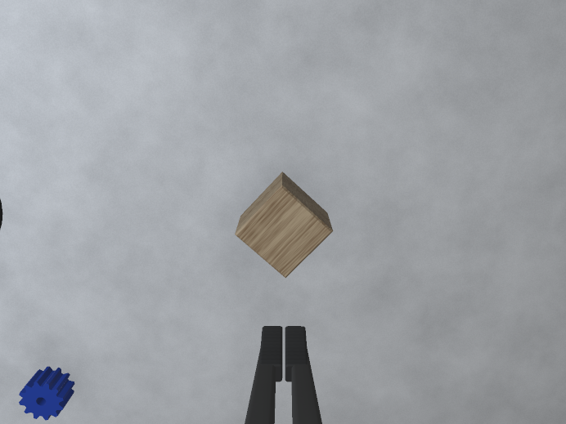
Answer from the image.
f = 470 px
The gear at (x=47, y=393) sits 0.37 m from the camera.
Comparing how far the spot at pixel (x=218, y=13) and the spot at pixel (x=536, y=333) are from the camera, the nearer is the spot at pixel (x=218, y=13).
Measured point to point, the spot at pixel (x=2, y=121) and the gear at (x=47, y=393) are 0.21 m apart.
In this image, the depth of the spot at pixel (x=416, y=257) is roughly 0.36 m.
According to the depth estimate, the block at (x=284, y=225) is 0.30 m from the camera.
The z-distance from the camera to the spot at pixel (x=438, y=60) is 0.32 m.
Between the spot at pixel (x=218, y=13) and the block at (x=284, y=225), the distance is 0.15 m.
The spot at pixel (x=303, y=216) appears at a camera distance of 0.30 m.
